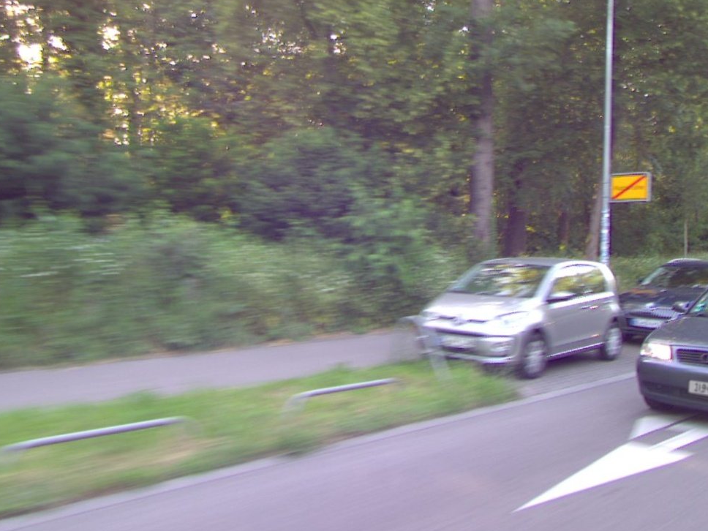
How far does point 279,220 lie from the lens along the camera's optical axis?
48.8 feet

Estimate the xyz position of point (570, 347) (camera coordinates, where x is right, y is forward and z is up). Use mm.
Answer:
(2868, 10043, -1050)

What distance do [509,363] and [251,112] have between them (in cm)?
1480

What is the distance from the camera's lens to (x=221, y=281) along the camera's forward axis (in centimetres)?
1105

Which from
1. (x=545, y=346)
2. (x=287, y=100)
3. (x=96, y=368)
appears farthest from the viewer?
(x=287, y=100)

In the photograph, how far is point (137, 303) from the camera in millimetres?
9998

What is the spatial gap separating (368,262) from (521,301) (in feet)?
14.5

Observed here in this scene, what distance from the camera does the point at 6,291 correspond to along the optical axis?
853 centimetres

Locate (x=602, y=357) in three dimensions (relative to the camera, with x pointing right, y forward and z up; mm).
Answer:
(3646, 11130, -1299)

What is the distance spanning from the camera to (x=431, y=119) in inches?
780

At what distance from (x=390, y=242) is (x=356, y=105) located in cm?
616

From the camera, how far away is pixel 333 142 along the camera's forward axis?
1533 centimetres

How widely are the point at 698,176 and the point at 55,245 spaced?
24471 mm

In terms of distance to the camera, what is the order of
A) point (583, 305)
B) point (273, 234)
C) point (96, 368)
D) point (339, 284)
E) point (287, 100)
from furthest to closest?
point (287, 100) → point (273, 234) → point (339, 284) → point (583, 305) → point (96, 368)

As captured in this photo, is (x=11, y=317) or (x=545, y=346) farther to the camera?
(x=545, y=346)

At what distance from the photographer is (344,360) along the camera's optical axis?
8739 millimetres

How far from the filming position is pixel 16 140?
1060cm

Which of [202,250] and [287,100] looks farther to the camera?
[287,100]

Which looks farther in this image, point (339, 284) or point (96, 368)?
point (339, 284)

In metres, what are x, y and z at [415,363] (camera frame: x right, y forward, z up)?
(0.74, 9.06, -1.15)

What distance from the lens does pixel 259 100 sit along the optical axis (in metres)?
19.6

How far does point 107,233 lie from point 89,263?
51.0 inches

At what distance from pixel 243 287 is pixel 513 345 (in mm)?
4151
